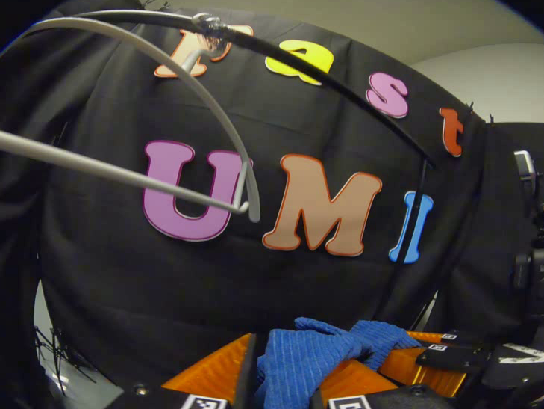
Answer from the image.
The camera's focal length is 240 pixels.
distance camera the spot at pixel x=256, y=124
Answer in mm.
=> The camera sees the spot at pixel x=256, y=124 at a depth of 613 mm.
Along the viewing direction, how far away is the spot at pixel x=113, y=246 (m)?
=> The z-distance from the camera to the spot at pixel x=113, y=246 is 0.547 m.
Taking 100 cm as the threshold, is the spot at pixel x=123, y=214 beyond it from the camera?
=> Nope
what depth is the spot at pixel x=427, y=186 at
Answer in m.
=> The camera is separated from the spot at pixel x=427, y=186 by 0.698 m.
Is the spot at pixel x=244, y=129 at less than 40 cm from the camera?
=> Nope
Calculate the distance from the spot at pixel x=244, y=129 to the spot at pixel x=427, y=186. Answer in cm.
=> The vector from the spot at pixel x=244, y=129 to the spot at pixel x=427, y=186 has a length of 63.5 cm.
